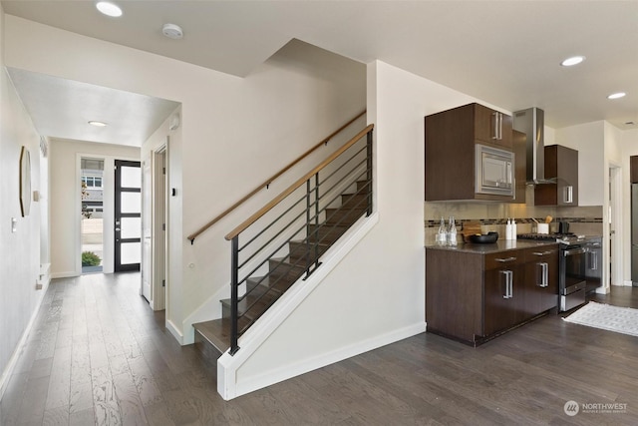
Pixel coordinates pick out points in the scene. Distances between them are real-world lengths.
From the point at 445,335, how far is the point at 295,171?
2325 mm

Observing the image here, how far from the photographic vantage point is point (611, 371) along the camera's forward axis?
8.53 feet

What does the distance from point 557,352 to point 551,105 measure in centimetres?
316

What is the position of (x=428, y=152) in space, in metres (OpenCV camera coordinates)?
(1.14, -0.63, 3.56)

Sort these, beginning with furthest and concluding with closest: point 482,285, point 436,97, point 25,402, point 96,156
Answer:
point 96,156, point 436,97, point 482,285, point 25,402

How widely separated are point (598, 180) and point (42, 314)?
7.87 m

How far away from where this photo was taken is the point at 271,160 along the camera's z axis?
3.71 m

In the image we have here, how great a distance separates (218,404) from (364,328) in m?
1.34

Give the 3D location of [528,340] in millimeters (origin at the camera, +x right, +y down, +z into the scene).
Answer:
(1985, 1207, 3223)

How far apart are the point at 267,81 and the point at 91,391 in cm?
313

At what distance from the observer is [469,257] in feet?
10.3

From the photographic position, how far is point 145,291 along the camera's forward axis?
4.97 m

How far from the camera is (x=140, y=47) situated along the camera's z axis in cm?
285

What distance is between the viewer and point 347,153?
14.7 feet

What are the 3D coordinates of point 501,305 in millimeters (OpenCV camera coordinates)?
(1724, 874, 3211)

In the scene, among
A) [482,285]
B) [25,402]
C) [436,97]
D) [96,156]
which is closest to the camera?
[25,402]

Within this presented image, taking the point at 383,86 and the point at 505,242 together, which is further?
the point at 505,242

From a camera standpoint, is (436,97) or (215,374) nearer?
(215,374)

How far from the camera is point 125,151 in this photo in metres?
7.33

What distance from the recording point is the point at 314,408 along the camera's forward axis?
2.15 metres

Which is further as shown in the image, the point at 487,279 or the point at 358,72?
the point at 358,72

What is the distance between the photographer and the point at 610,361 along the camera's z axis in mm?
2770

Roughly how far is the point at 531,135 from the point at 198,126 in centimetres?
422
